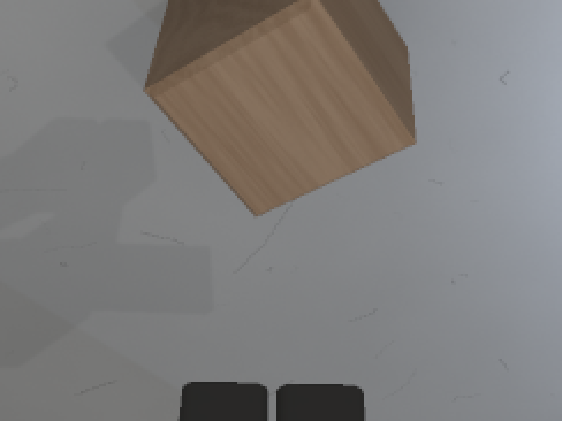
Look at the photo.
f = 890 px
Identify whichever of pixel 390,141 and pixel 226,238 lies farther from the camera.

Pixel 226,238

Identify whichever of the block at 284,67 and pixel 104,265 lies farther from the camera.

Pixel 104,265

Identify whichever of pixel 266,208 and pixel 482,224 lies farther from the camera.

Pixel 482,224

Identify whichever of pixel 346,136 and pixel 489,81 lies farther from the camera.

Pixel 489,81

